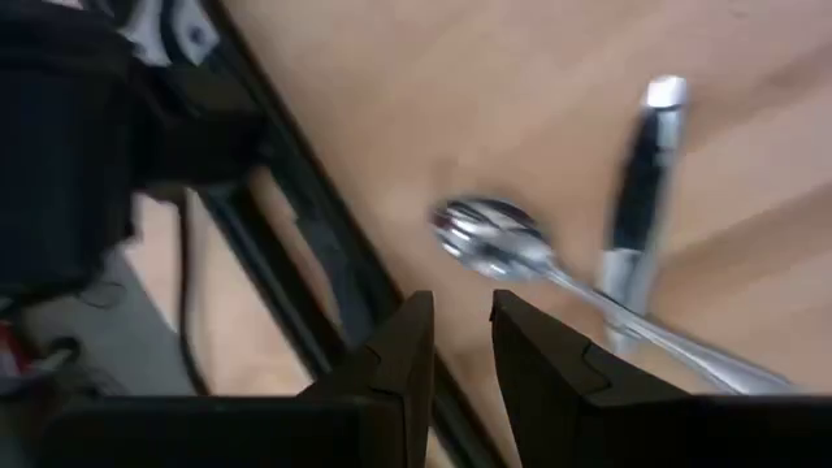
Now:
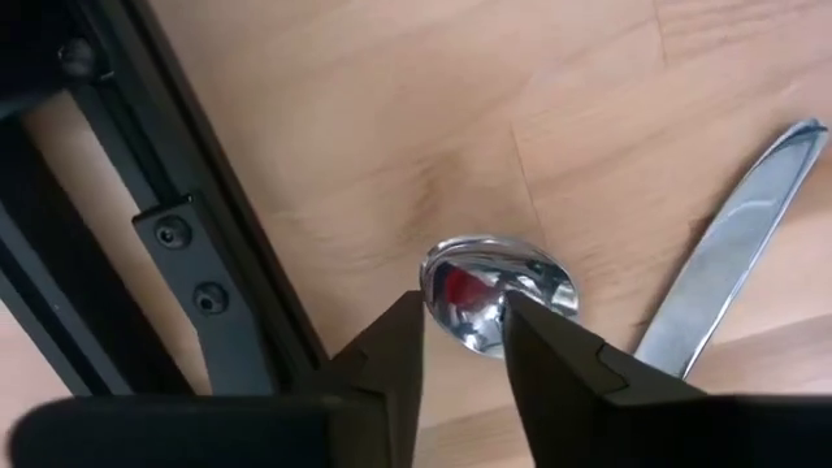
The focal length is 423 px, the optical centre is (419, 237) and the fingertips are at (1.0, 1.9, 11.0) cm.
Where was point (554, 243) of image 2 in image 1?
[522, 194]
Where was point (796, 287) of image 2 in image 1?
[716, 200]
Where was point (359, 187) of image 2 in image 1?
[400, 185]
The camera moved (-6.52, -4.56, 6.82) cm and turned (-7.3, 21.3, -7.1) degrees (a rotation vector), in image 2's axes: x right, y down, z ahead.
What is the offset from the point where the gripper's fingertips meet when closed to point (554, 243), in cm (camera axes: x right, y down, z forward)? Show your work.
In image 1: (522, 194)
Lens distortion: small
With the camera's turn undone = (522, 194) rotated by (7.3, -21.3, 7.1) degrees = (371, 143)
Shift in x = 371 - 554 = -183 px
Pixels from centre = 371 - 419 = -48 px
Depth = (focal length * move right - pixels from centre * move ahead) / shift = (423 * (-6.52) - (-48) * 6.82) / (-183) = (-2757.96 - (-327.36)) / (-183) = -2430.6 / (-183) = 13.3 cm
Right of the camera = (x - centre x) * depth / focal length = (554 - 419) * 13.3 / 423 = 4.2 cm
Down from the camera = (y - centre y) * depth / focal length = (243 - 237) * 13.3 / 423 = 0.2 cm
Offset = (right, down, depth) - fingertips = (4.2, 0.2, 13.3) - (1.0, 1.9, 11.0) = (3.2, -1.7, 2.3) cm
Between the fingers? no
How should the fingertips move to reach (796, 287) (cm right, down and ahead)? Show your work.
In image 1: (716, 200)
Lens distortion: small
With the camera's turn undone = (716, 200) rotated by (7.3, -21.3, 7.1) degrees = (530, 178)
Shift in x = 530 - 796 = -266 px
Pixels from centre = 530 - 419 = 111 px
Depth = (focal length * move right - pixels from centre * move ahead) / shift = (423 * (-6.52) - 111 * 6.82) / (-266) = (-2757.96 - 757.02) / (-266) = -3514.98 / (-266) = 13.2 cm
Right of the camera = (x - centre x) * depth / focal length = (796 - 419) * 13.2 / 423 = 11.8 cm
Down from the camera = (y - centre y) * depth / focal length = (287 - 237) * 13.2 / 423 = 1.6 cm
Offset = (right, down, depth) - fingertips = (11.8, 1.6, 13.2) - (1.0, 1.9, 11.0) = (10.8, -0.3, 2.2) cm
Between the fingers? no
